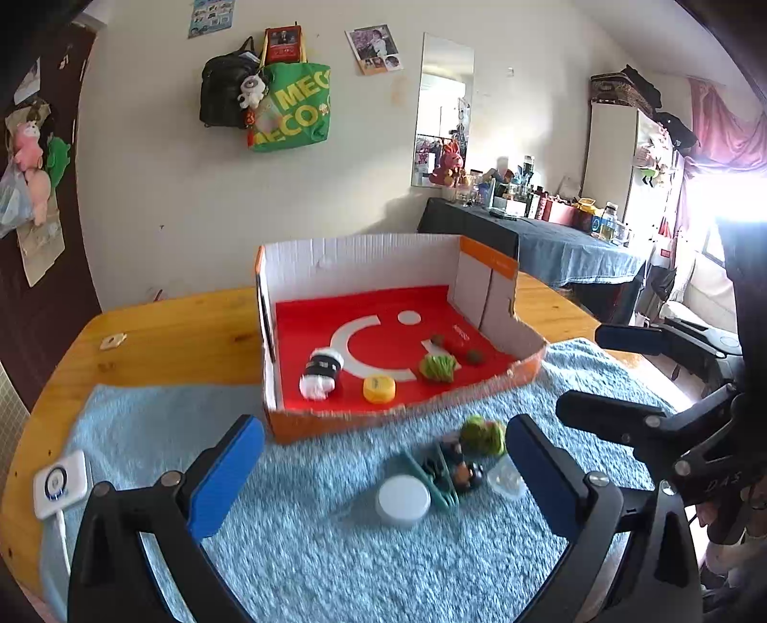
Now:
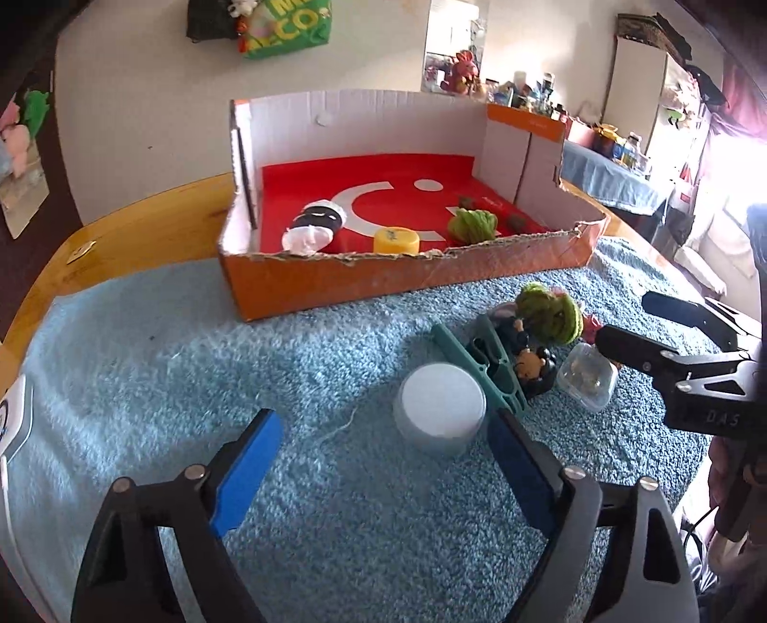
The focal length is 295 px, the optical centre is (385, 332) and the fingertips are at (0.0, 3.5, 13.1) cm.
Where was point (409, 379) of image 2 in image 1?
[384, 486]
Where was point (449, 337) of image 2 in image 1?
[410, 459]
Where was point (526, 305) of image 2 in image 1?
[466, 434]
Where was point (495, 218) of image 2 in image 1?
[454, 360]
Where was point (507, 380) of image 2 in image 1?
[446, 485]
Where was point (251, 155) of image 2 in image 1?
[268, 300]
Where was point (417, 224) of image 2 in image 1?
[397, 362]
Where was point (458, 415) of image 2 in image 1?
[412, 507]
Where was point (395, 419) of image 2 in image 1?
[376, 508]
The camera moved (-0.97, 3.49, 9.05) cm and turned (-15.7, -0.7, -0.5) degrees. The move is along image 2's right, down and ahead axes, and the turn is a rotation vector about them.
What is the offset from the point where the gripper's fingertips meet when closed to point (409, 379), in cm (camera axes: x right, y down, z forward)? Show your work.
In image 1: (384, 486)
Lens distortion: too large to triangulate
Estimated depth ~ 12.6 cm
Right of the camera = (x - centre x) * depth / focal length = (409 - 385) * 12.6 / 295 = 1.0 cm
Down from the camera = (y - centre y) * depth / focal length = (379 - 332) * 12.6 / 295 = 2.0 cm
From the fingertips = (right, down, depth) - fingertips = (1.0, 2.0, 12.6) - (0.0, 3.5, 13.1) = (1.0, -1.5, -0.5) cm
Is that point where the fingertips would close? maybe
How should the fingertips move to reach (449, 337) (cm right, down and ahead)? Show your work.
In image 1: (410, 459)
Lens distortion: small
Without the rotation = (410, 459) rotated by (15.7, 0.7, 0.5) degrees = (411, 372)
Shift in x = 411 - 449 = -38 px
Pixels from centre = 411 - 385 = 26 px
Depth = (focal length * move right - pixels from centre * move ahead) / shift = (295 * (-0.97) - 26 * 9.05) / (-38) = (-286.15 - 235.3) / (-38) = -521.45 / (-38) = 13.7 cm
Right of the camera = (x - centre x) * depth / focal length = (449 - 385) * 13.7 / 295 = 3.0 cm
Down from the camera = (y - centre y) * depth / focal length = (337 - 332) * 13.7 / 295 = 0.2 cm
From the fingertips = (right, down, depth) - fingertips = (3.0, 0.2, 13.7) - (0.0, 3.5, 13.1) = (3.0, -3.3, 0.6) cm
Is that point where the fingertips would close? no
